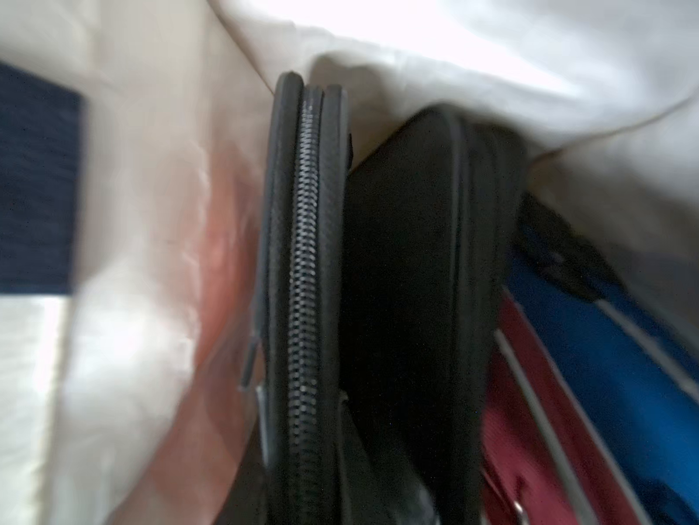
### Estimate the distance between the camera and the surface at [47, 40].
around 2.1 inches

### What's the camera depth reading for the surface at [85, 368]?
around 2.6 inches

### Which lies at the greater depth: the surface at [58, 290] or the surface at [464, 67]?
the surface at [464, 67]

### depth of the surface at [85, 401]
around 2.6 inches

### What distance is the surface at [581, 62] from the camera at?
around 3.2 inches

